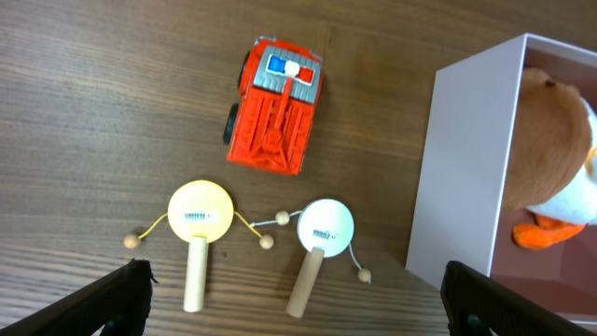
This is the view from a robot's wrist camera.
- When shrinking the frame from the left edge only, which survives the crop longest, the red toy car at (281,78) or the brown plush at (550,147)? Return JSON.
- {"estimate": "the brown plush"}
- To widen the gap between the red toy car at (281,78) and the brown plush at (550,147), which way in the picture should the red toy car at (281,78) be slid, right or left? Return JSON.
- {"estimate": "left"}
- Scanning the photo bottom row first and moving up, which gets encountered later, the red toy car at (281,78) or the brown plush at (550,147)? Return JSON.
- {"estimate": "the red toy car"}
